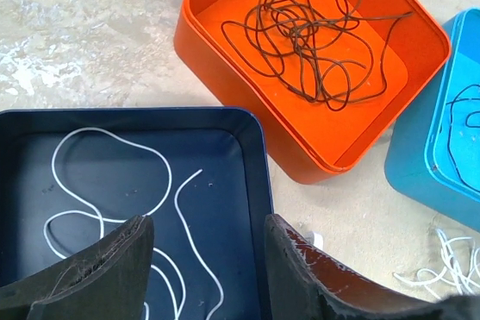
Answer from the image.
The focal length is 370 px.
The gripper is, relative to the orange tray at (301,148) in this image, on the left.
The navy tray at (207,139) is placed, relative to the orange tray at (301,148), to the left in this shot.
